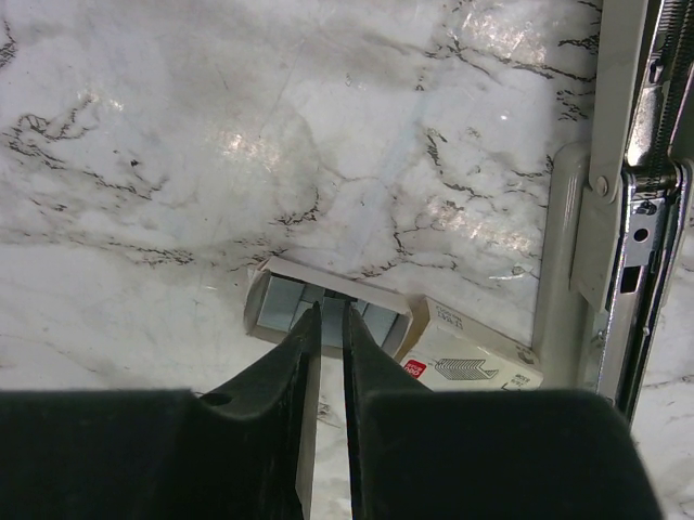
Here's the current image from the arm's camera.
Query: Would lining up on the cream-white box at 449,351 mean heading right?
Result: Yes.
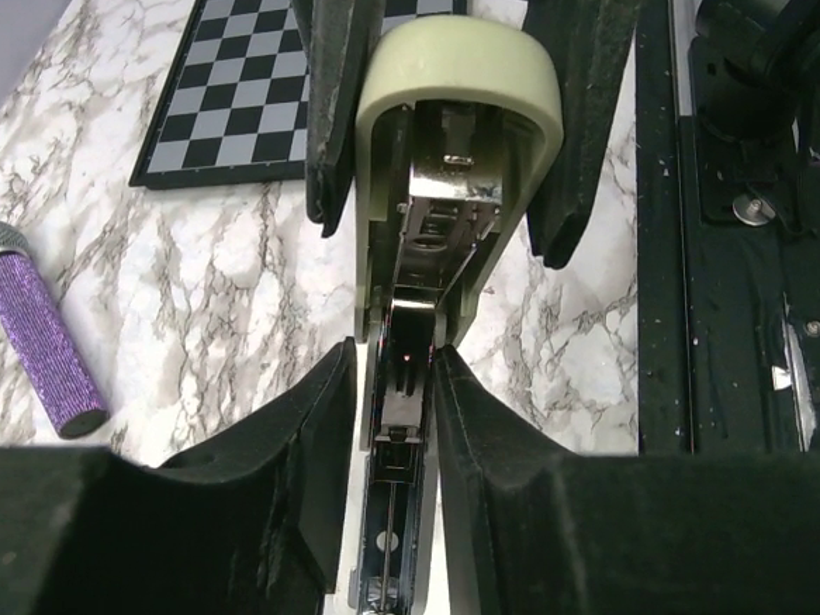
Query: Would lining up on the purple cylinder mean heading right?
Result: No.
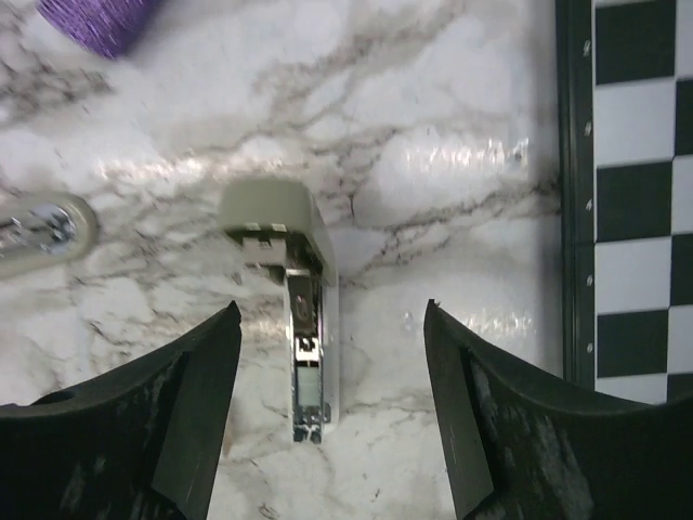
Query: Would lining up on the black-and-white checkerboard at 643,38 mean heading right?
Result: Yes.
